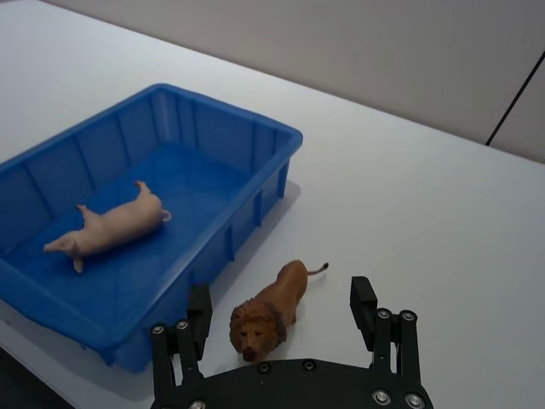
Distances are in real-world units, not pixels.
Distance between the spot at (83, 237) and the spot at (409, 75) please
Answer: Approximately 17.8 in
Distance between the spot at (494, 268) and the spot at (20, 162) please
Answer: Approximately 16.4 in
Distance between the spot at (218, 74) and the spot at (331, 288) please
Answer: Approximately 16.7 in
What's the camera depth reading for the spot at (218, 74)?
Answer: Approximately 22.0 in
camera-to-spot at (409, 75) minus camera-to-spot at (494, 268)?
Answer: Approximately 6.3 in
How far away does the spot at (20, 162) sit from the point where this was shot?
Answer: Approximately 10.2 in
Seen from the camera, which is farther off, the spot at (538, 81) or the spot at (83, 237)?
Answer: The spot at (538, 81)
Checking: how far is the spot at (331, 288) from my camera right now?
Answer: Approximately 11.1 in
